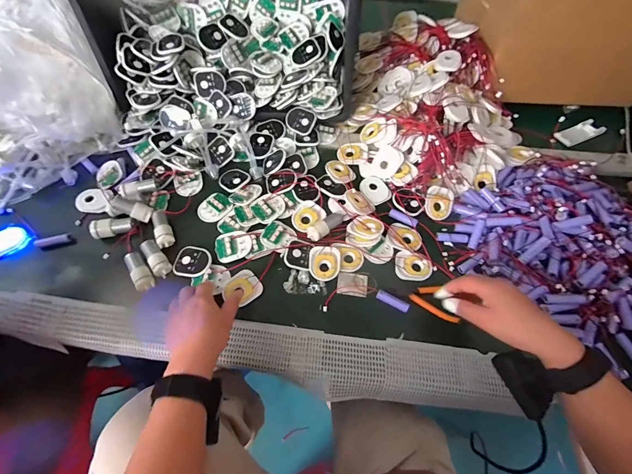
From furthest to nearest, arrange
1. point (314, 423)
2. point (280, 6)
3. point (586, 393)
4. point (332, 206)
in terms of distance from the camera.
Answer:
point (314, 423)
point (280, 6)
point (332, 206)
point (586, 393)

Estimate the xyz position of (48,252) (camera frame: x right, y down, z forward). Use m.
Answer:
(-0.439, 0.026, 0.529)

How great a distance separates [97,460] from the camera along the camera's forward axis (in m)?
0.355

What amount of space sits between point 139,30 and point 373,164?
514 millimetres

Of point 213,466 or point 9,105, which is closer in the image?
point 213,466

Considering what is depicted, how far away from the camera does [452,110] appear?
1.878ft

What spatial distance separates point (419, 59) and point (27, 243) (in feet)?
2.674

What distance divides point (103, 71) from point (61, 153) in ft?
0.563

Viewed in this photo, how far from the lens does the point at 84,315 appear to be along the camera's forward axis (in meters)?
0.468

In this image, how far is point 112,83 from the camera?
0.621 metres

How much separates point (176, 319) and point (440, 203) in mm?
457

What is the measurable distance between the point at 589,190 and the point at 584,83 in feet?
1.307

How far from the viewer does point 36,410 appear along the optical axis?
0.617m

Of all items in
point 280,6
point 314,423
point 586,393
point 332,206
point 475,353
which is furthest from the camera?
point 314,423

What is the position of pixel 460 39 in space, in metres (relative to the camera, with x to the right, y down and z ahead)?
(0.302, -0.412, 0.670)

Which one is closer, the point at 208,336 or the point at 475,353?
the point at 208,336

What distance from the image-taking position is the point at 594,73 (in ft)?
2.405

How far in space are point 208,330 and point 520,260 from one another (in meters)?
0.458

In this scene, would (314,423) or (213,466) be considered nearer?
(213,466)

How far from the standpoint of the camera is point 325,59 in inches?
24.89

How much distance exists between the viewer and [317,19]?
64.9 centimetres

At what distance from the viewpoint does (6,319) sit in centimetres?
46.5

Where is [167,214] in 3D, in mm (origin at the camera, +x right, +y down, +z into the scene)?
(-254, -39, 552)
